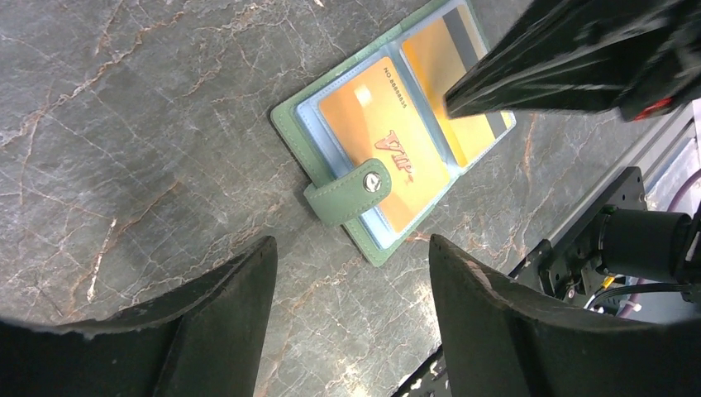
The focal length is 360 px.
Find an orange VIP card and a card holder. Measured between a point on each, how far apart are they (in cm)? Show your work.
Orange VIP card: at (369, 109), depth ≈ 19.2 cm
Card holder: at (334, 115), depth ≈ 18.1 cm
Gap in the image plane ≈ 1.9 cm
Depth gap = 19.2 - 18.1 = 1.1 cm
Straight-line distance = √(gap in the image plane² + depth gap²) = √(1.9² + 1.1²) = 2.2 cm
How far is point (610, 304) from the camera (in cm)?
37.5
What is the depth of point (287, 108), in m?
0.173
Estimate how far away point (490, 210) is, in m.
0.266
